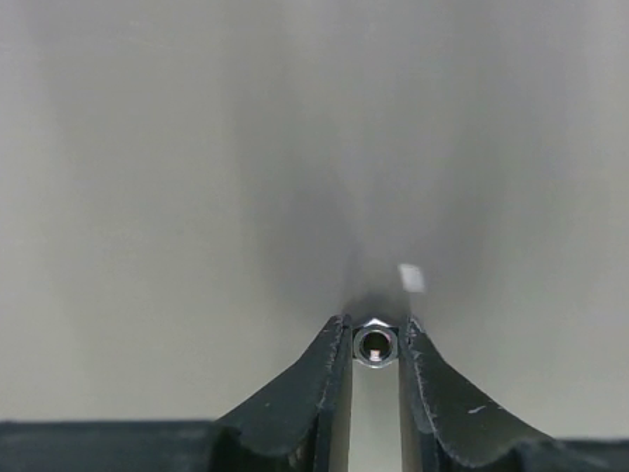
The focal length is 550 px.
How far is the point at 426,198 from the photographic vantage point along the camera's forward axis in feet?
0.465

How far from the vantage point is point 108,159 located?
0.491ft

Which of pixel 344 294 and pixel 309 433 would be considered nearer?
pixel 309 433

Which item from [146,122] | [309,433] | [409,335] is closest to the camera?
[309,433]

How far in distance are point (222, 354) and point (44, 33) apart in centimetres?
9.4

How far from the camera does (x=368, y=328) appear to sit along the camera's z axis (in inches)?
5.78

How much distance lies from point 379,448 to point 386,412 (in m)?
0.013

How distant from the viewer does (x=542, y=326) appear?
0.479 feet

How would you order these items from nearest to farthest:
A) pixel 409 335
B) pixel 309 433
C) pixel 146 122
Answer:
pixel 309 433
pixel 409 335
pixel 146 122

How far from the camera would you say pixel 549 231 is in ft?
0.458

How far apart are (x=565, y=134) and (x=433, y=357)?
0.069 m

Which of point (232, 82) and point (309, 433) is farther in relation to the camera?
point (232, 82)

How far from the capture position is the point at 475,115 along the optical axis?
13.5cm

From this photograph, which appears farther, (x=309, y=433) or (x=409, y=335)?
(x=409, y=335)

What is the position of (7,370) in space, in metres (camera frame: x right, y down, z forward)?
(-0.090, 0.040, 0.169)

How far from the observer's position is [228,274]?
0.503ft

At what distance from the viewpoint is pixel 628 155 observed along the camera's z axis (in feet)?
0.435

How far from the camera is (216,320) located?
0.516 feet

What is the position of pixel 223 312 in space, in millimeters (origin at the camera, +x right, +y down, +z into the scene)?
(-25, 22, 156)

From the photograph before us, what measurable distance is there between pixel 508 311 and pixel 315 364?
67 millimetres

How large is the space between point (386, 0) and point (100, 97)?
7.6 cm

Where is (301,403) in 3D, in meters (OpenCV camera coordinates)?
(-0.002, 0.027, 0.087)

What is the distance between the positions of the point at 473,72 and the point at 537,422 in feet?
0.330
